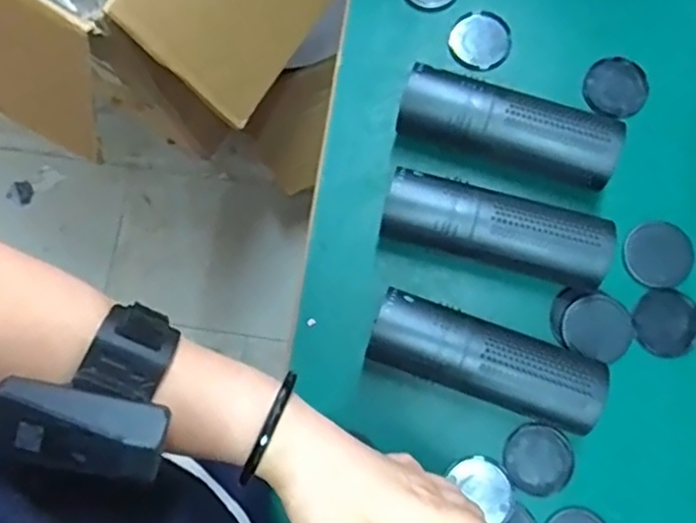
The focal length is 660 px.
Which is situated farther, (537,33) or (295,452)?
(537,33)

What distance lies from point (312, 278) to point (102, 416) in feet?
0.89

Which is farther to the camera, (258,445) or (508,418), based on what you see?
(508,418)

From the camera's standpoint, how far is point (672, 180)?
21.04 inches

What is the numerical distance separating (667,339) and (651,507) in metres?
0.12

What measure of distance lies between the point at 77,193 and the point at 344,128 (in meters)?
0.94

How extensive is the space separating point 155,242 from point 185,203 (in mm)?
96

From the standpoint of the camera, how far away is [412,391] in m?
0.49

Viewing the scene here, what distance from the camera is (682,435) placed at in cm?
48.2

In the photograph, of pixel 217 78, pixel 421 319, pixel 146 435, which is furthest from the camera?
pixel 217 78

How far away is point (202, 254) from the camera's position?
1290 millimetres

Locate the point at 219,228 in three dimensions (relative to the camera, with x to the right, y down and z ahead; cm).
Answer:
(-25.3, -6.5, 129.8)

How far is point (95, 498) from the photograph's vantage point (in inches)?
12.06

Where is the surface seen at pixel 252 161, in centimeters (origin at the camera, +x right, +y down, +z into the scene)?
(-19.1, -19.9, 131.1)

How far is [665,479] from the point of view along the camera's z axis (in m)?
0.48

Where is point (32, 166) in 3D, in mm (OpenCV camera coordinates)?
(-630, -190, 1315)

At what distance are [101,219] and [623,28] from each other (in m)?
1.05

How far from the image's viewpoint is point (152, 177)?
131.9 centimetres

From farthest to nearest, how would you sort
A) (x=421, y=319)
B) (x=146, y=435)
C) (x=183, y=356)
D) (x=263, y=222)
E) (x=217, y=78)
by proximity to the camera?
(x=263, y=222) → (x=217, y=78) → (x=421, y=319) → (x=183, y=356) → (x=146, y=435)

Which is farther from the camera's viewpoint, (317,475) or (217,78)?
(217,78)

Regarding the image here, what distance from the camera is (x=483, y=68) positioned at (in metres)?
0.55

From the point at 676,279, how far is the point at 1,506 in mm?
465

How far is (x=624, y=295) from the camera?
505mm
